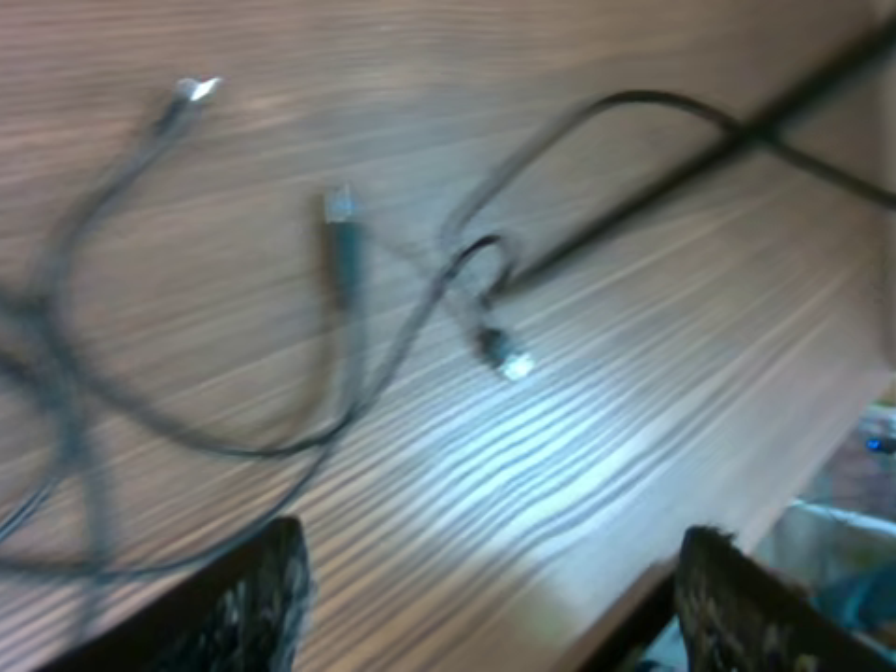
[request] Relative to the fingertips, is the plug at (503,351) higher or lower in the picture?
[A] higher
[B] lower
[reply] [A] higher
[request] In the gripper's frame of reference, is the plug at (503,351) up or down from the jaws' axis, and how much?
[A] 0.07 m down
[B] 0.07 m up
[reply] [A] 0.07 m down
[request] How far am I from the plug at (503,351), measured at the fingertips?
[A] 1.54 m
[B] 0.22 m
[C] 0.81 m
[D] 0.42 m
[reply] [B] 0.22 m
